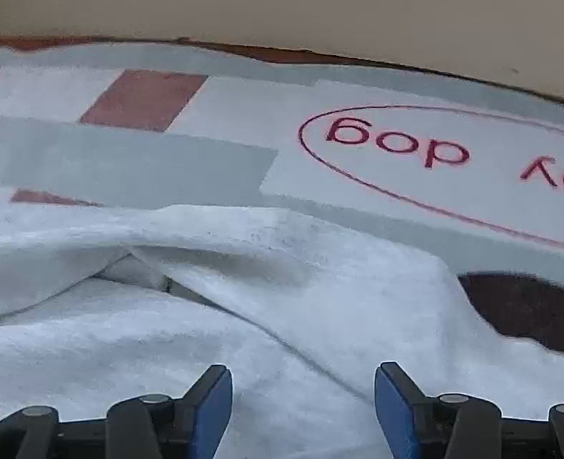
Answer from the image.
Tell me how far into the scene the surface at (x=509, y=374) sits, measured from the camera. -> 0.182 m.
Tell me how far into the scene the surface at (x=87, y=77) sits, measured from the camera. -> 0.388 m.
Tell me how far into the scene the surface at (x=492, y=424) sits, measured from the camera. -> 0.083 m.
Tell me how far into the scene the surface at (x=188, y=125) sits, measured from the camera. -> 0.331 m.
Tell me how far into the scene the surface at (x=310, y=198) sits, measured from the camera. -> 0.281 m.
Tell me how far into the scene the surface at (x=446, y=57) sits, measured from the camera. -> 0.334 m.
